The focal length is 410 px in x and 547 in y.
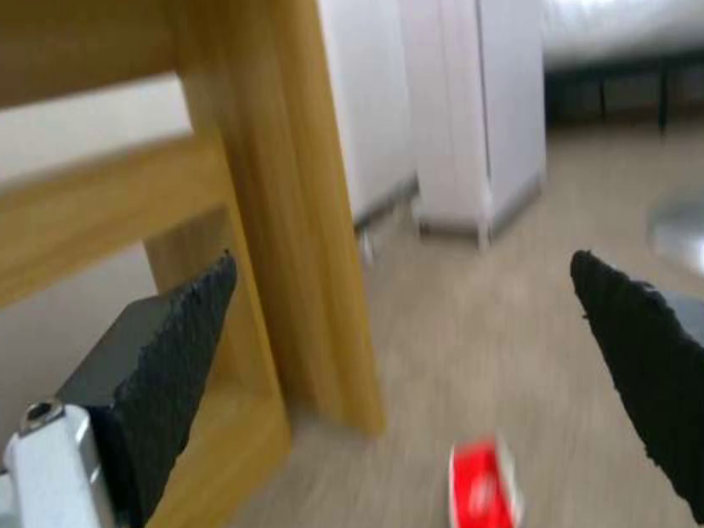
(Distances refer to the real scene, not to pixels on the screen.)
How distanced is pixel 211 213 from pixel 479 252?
888mm

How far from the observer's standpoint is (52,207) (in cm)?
51.6

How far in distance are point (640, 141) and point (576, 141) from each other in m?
0.29

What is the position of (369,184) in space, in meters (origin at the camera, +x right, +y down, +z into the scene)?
(0.074, -0.250, 1.731)

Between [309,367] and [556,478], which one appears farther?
[309,367]

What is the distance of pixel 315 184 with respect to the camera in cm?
68.5

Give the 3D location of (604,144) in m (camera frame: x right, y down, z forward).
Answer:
(1.152, -0.408, 1.817)

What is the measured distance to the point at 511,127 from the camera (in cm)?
137.4

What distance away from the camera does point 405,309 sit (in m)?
1.16

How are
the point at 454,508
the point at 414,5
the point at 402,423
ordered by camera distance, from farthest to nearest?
the point at 414,5 > the point at 402,423 > the point at 454,508

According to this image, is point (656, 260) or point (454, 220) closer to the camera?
point (656, 260)

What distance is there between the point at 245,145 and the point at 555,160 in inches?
61.45

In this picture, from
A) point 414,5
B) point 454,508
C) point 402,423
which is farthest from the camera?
point 414,5

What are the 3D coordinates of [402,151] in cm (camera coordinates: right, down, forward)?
(23.2, -38.7, 188.3)

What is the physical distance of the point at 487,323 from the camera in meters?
0.99

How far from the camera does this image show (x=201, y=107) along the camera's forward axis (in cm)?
79.7

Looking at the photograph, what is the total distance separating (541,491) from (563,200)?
1067mm

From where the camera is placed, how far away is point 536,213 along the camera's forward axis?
1431 mm

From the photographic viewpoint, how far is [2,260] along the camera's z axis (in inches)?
19.04

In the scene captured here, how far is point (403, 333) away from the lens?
1.06m

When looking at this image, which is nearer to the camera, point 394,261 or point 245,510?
point 245,510

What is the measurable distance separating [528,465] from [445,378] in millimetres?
248

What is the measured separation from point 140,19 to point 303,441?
663mm
